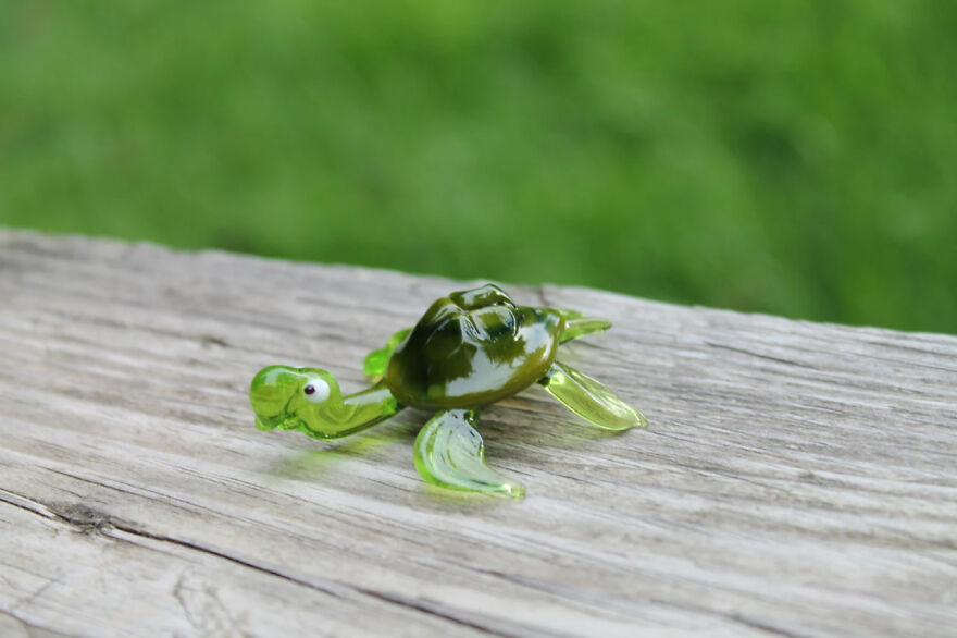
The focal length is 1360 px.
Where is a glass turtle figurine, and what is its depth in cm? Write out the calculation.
Pixel: (448, 382)
Opposite edges: (252, 408), (608, 389)
Apparent size = √((608 − 252)² + (408 − 389)²) = 357 px
Real size ≈ 4.6 cm
Depth = focal length × real size / apparent size = 1360 × 4.6 / 357 = 17.5 cm
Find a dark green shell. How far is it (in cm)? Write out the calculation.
Pixel: (472, 350)
Opposite edges: (385, 380), (563, 321)
Apparent size = √((563 − 385)² + (380 − 321)²) = 188 px
Real size ≈ 2.4 cm
Depth = focal length × real size / apparent size = 1360 × 2.4 / 188 = 17.4 cm
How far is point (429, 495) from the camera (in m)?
0.164
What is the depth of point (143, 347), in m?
0.211
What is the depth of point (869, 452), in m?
0.164
